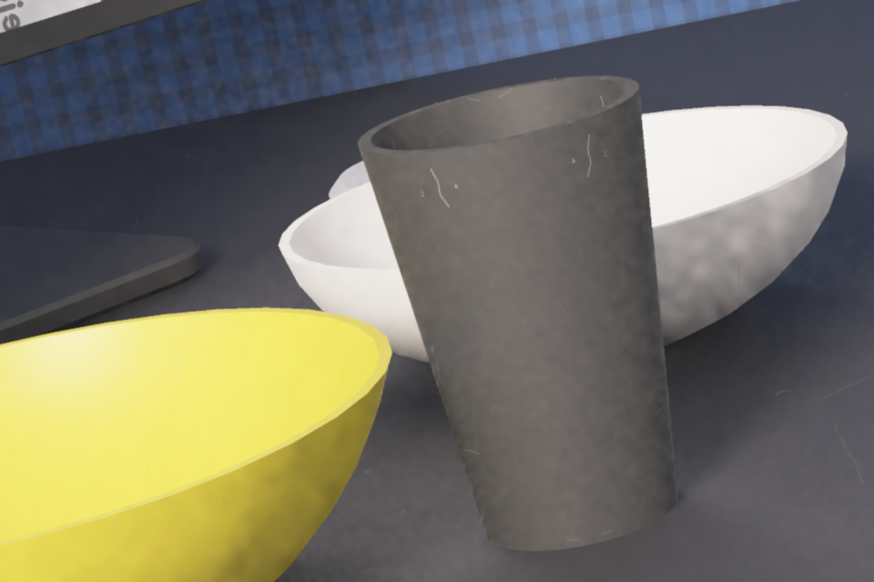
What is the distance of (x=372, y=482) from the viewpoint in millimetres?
817

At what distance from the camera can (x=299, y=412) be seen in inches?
30.68

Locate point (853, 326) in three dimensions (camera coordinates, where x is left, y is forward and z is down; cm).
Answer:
(-11.3, 86.4, 1.0)

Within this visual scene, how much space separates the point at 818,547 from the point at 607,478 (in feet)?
0.183

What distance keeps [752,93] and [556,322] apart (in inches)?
19.94

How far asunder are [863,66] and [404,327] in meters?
0.404

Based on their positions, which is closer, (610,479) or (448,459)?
(610,479)

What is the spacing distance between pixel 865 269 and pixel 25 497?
10.32 inches

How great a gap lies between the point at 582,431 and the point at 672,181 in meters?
0.256

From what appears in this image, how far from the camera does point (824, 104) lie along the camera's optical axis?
3.800ft

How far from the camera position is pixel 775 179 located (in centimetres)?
93.9

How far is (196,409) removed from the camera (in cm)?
80.5

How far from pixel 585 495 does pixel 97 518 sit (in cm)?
13.0

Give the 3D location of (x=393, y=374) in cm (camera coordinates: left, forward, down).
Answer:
(1.3, 91.7, 2.4)

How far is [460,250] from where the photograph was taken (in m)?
0.712

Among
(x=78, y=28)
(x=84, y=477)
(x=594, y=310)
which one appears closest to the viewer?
(x=594, y=310)

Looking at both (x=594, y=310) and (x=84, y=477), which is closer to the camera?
(x=594, y=310)

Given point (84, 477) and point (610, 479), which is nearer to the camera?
point (610, 479)

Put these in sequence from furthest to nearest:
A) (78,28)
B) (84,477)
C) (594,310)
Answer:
(78,28) → (84,477) → (594,310)

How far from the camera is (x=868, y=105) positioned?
3.737 ft

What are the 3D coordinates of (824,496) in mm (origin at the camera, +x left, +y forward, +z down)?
(-89, 731, 48)

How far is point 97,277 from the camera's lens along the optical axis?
1078mm

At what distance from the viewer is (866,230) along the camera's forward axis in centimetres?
96.4
